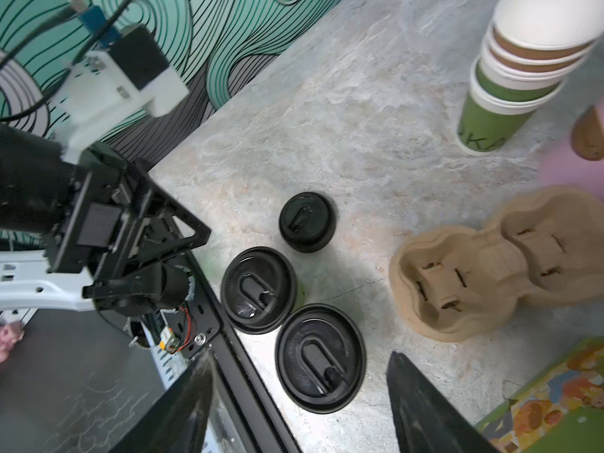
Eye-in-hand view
In which direction, right or left, would the brown pulp carrier travel across the frame if it were taken away from the middle? Return JSON.
Answer:
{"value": "right"}
Measuring the brown pulp carrier's sideways offset from the gripper along the camera's left-to-right axis, is it positive or negative? Return JSON.
Answer:
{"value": "positive"}
Which direction should the loose black lid be pushed, away from the camera or toward the camera, so it ends up the same distance from the lens as the brown pulp carrier? Return JSON.
Answer:
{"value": "toward the camera"}
